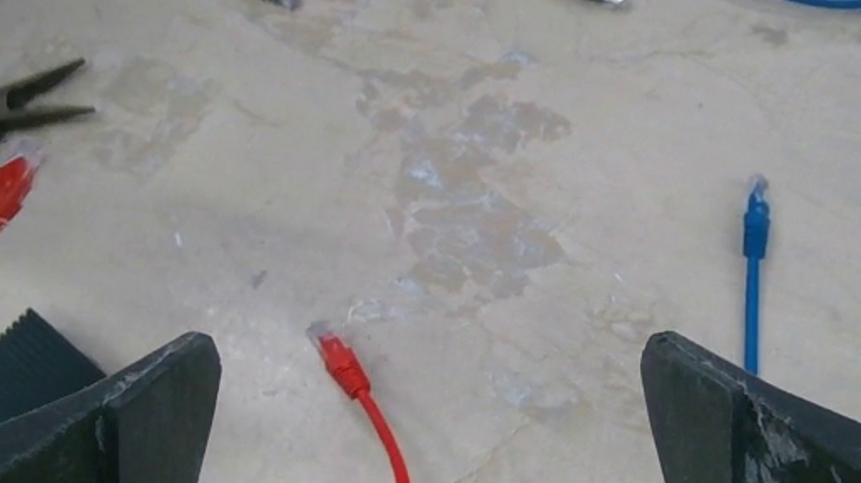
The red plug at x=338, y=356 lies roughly 8.1 in from the fingertips.
